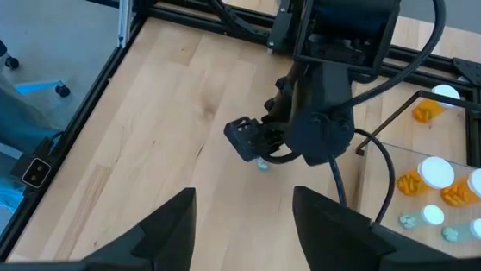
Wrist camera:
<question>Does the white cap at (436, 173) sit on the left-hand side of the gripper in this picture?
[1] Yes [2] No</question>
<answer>2</answer>
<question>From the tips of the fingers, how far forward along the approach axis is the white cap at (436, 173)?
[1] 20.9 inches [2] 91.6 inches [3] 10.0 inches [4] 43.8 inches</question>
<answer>3</answer>
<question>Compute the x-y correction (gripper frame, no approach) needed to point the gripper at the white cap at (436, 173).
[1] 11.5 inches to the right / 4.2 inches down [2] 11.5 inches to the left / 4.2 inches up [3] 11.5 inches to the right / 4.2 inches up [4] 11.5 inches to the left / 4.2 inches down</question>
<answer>1</answer>
